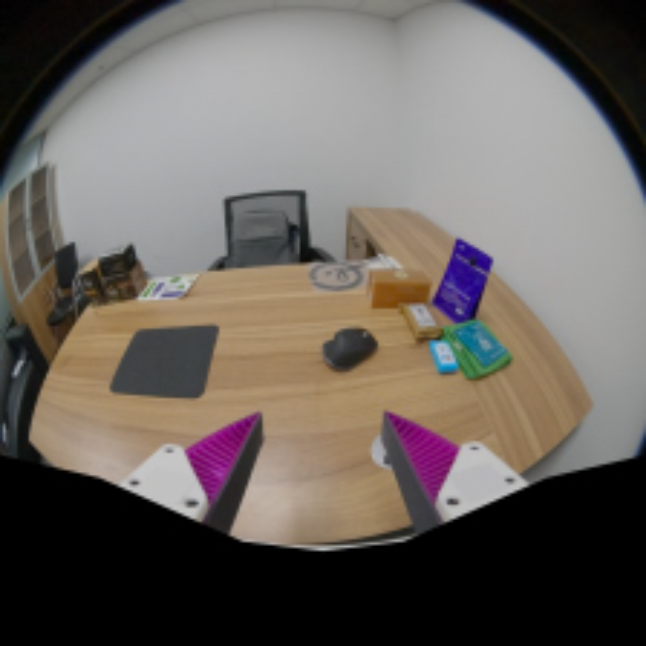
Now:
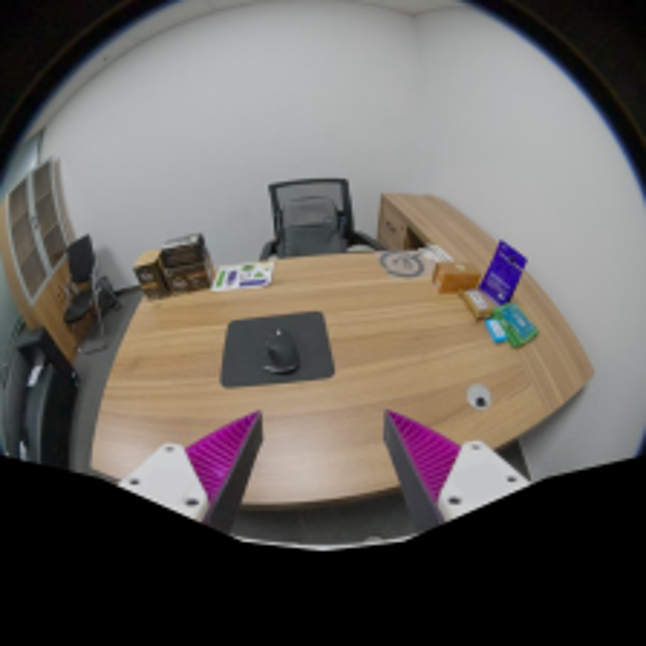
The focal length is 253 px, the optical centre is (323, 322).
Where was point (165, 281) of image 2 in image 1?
[102, 289]
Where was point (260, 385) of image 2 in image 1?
[136, 394]
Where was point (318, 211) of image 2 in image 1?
[268, 225]
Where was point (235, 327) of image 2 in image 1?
[138, 336]
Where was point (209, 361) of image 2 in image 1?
[109, 366]
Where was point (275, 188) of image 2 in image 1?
[229, 202]
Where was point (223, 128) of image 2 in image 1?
[196, 143]
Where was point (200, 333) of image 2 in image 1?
[113, 339]
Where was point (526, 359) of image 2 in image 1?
[488, 394]
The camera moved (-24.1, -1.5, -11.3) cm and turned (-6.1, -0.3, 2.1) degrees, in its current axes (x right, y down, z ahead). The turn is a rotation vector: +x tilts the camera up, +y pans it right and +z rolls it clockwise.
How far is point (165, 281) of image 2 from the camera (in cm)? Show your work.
In image 1: (102, 289)
Lens distortion: too large to triangulate
Depth ≈ 71.4 cm
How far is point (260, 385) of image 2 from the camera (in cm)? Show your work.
In image 1: (136, 394)
Lens distortion: too large to triangulate
Depth ≈ 52.1 cm
